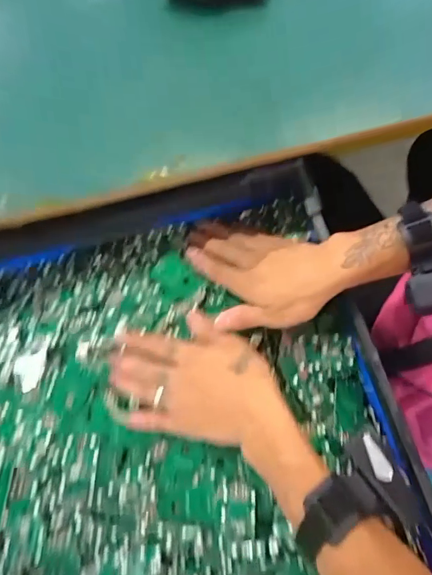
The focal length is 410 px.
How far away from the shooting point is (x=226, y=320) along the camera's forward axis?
1.362ft

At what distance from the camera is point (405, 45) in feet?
1.816

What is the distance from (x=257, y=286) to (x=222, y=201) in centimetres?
12.4

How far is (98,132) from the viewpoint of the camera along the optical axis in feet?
2.352

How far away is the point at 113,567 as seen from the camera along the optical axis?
1.364 feet

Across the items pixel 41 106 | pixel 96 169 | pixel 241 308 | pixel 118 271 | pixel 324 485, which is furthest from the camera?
pixel 96 169

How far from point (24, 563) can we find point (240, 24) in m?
0.619

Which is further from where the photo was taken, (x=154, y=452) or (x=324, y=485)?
(x=154, y=452)

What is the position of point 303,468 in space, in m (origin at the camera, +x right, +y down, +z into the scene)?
(0.073, 0.138, 0.346)

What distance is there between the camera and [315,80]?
0.615m

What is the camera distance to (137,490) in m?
0.419

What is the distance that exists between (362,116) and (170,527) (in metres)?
0.666

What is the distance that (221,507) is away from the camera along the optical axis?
0.406 metres

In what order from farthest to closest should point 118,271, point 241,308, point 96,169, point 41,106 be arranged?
1. point 96,169
2. point 41,106
3. point 118,271
4. point 241,308

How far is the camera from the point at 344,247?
36.7 centimetres

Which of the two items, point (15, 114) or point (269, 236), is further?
point (15, 114)

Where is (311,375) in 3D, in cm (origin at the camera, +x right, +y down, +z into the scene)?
(9.9, 8.3, 42.1)

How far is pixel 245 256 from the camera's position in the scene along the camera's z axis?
16.90 inches

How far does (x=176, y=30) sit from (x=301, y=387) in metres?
0.473

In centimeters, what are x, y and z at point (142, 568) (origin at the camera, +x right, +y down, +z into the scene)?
(-5.6, 23.2, 40.8)

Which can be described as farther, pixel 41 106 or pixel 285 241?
pixel 41 106

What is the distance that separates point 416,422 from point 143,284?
331 mm

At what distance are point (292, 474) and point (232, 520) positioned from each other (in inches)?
3.59
